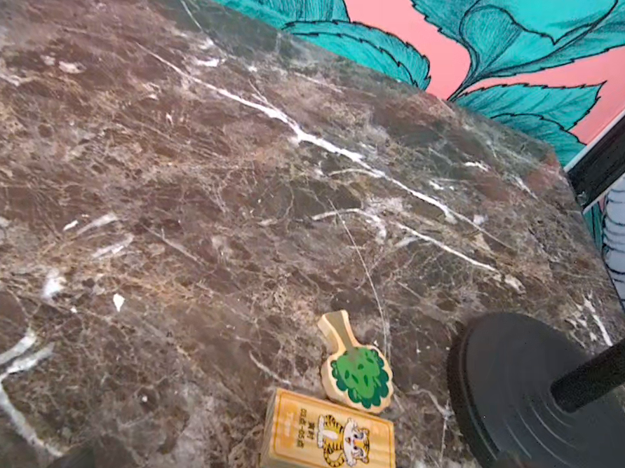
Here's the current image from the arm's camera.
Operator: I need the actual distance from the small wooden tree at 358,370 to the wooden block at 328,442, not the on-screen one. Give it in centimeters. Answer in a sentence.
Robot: The actual distance between the small wooden tree at 358,370 and the wooden block at 328,442 is close to 4.5 cm.
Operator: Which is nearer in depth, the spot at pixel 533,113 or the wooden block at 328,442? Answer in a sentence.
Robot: Between the spot at pixel 533,113 and the wooden block at 328,442, the one closer to the camera is the wooden block at 328,442.
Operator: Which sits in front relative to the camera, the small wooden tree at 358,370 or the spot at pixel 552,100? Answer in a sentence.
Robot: Comparing the small wooden tree at 358,370 and the spot at pixel 552,100, the smaller distance from the camera belongs to the small wooden tree at 358,370.
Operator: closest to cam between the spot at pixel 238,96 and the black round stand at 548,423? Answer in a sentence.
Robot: In the depth comparison of the spot at pixel 238,96 and the black round stand at 548,423, the closer one is the black round stand at 548,423.
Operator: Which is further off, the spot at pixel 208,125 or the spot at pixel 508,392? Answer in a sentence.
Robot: Of the spot at pixel 208,125 and the spot at pixel 508,392, the one with the larger depth is the spot at pixel 208,125.
